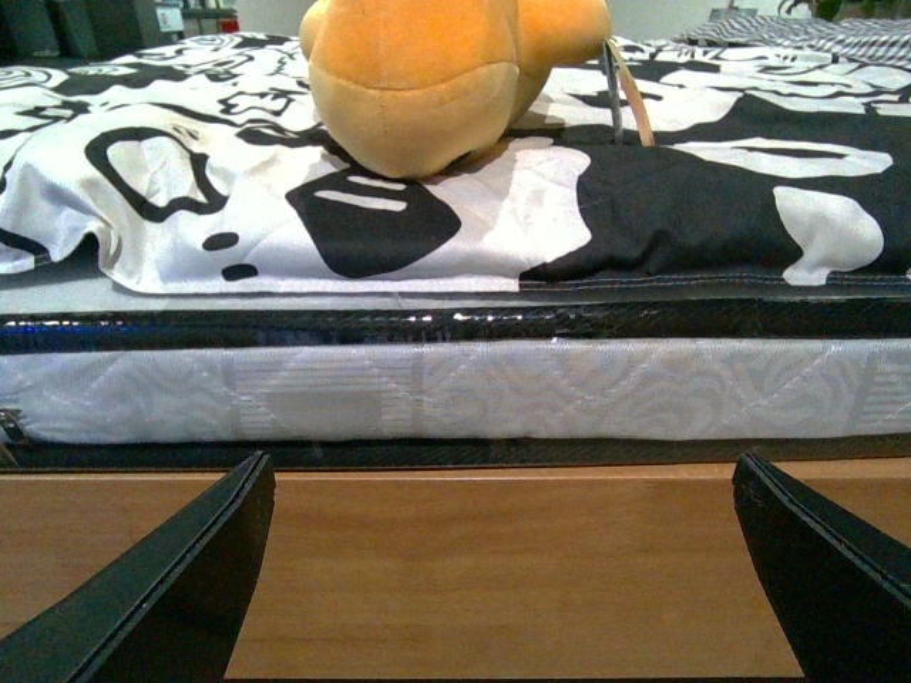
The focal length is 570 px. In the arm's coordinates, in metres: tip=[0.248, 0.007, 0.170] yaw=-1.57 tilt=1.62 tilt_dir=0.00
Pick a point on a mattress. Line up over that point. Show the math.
Mattress: pixel (456, 392)
Going straight down, the gripper lands at: (499, 502)
Error right in the image ≈ -0.010 m
Error up in the image ≈ 0.139 m
Image right, in the arm's axes = (cos(yaw), sin(yaw)) = (cos(-1.57), sin(-1.57)) = (0.001, -1.000)
Image up, in the arm's axes = (-sin(yaw), cos(yaw)) = (1.000, 0.001)
Move = error right × image right + error up × image up = -0.010 × (0.001, -1.000) + 0.139 × (1.000, 0.001) = (0.139, 0.010) m
Goal = tip + move = (0.248, 0.007) + (0.139, 0.010) = (0.387, 0.017) m
Length of the move = √(0.139² + 0.010²) = 0.139 m
Already lined up (within 0.02 m)? 0.139 ≥ 0.02, so no
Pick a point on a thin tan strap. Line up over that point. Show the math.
Thin tan strap: pixel (634, 100)
Going straight down, the gripper lands at: (499, 502)
Error right in the image ≈ 0.098 m
Error up in the image ≈ 0.284 m
Image right, in the arm's axes = (cos(yaw), sin(yaw)) = (cos(-1.57), sin(-1.57)) = (0.001, -1.000)
Image up, in the arm's axes = (-sin(yaw), cos(yaw)) = (1.000, 0.001)
Move = error right × image right + error up × image up = 0.098 × (0.001, -1.000) + 0.284 × (1.000, 0.001) = (0.284, -0.098) m
Goal = tip + move = (0.248, 0.007) + (0.284, -0.098) = (0.532, -0.091) m
Length of the move = √(0.284² + (-0.098)²) = 0.300 m
Already lined up (within 0.02 m)? 0.300 ≥ 0.02, so no
